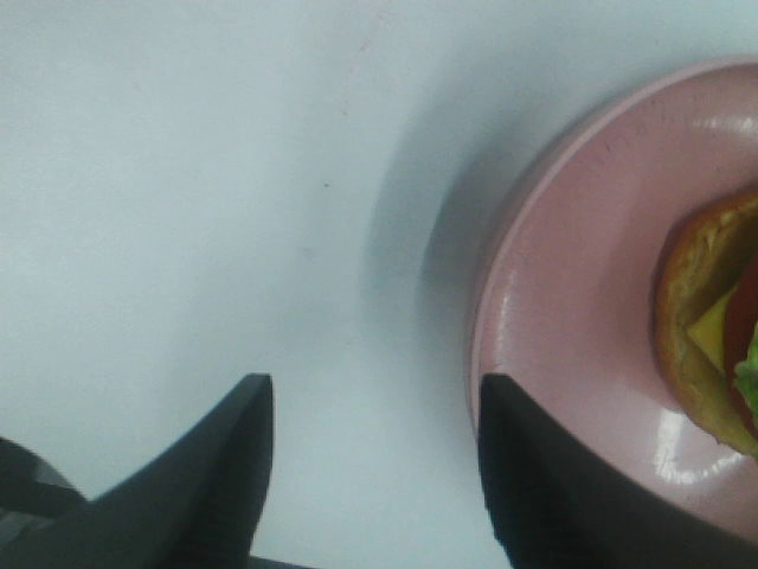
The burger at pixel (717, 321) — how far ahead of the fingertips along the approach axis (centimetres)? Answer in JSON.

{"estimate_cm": 7.7}

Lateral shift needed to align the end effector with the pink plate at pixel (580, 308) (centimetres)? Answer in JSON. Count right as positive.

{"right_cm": 8.1}

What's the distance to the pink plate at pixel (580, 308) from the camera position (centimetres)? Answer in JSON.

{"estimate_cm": 23.2}

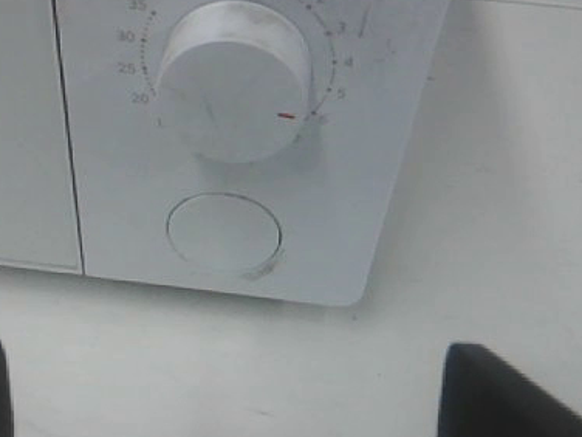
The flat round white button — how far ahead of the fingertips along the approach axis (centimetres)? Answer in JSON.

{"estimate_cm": 11.9}

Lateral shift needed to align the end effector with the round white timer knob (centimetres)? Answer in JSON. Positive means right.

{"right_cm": 0.4}

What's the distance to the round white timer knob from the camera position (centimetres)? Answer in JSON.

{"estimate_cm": 18.0}

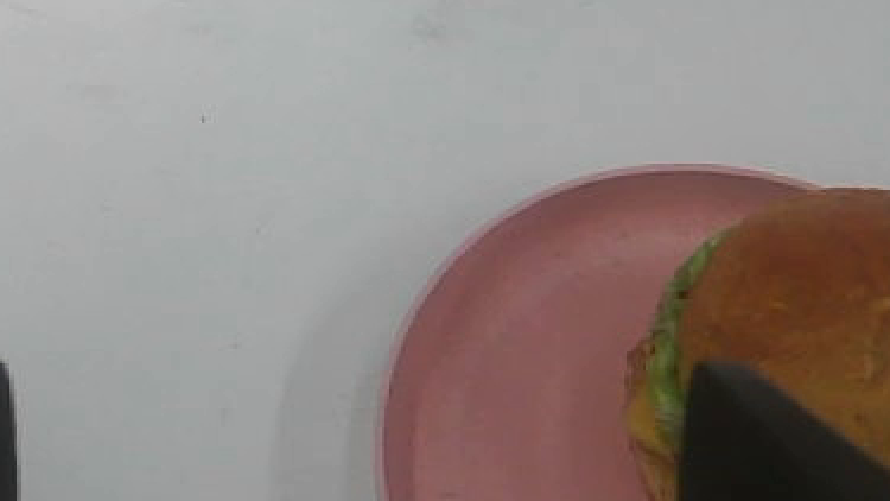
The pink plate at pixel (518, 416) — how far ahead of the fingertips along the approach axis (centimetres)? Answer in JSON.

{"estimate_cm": 22.4}

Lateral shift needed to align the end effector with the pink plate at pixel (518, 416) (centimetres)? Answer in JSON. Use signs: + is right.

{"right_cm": 5.9}

